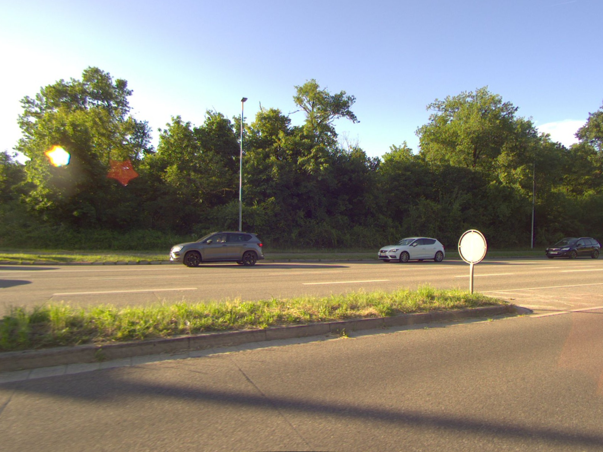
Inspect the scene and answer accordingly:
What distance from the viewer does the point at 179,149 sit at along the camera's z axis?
35.2 meters

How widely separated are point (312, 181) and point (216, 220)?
38.4 ft

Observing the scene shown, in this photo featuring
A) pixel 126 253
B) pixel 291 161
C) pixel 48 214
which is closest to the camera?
pixel 126 253

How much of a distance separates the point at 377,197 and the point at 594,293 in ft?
82.2

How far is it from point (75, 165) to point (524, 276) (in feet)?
85.8

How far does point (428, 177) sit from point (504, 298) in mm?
32708

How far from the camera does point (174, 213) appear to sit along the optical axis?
99.8 feet

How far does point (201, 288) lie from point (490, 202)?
34196mm

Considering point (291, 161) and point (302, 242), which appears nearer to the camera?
point (302, 242)

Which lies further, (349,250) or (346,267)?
(349,250)

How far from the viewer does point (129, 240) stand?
79.5 ft

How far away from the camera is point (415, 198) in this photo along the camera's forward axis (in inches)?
1310

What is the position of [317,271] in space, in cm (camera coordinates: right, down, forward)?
(59, 167, 1406)

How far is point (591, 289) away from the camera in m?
10.1

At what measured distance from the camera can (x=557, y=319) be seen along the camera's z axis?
6622 millimetres

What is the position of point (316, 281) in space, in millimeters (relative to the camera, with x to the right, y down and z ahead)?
(443, 1569, 10930)

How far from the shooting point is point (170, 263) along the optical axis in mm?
17385

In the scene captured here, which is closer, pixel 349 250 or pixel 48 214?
pixel 48 214

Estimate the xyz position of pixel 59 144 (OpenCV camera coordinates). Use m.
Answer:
(-15.59, -5.06, 23.90)

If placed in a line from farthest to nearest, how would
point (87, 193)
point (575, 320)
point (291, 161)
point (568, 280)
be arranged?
1. point (291, 161)
2. point (87, 193)
3. point (568, 280)
4. point (575, 320)

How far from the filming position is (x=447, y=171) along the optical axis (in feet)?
126

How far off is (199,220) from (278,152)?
30.7 ft

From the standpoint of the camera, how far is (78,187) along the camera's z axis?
25.8m
